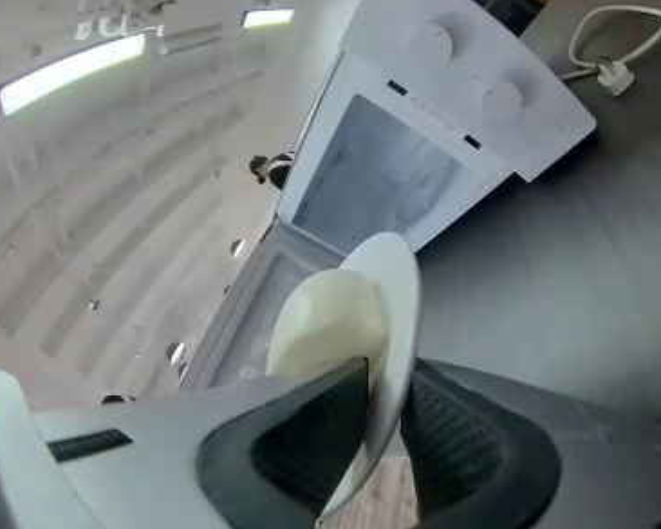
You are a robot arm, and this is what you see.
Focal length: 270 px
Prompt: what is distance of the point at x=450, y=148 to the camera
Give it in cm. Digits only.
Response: 27.5

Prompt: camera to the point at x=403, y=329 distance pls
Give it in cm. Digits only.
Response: 10.3

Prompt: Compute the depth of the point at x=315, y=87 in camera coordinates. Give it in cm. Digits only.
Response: 434.1

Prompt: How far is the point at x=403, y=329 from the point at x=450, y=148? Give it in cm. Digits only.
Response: 25.8

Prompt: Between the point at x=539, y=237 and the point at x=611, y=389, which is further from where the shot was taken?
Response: point at x=539, y=237

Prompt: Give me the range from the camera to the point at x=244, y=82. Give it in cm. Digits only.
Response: 436.2

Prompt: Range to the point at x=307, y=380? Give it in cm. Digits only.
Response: 9.1

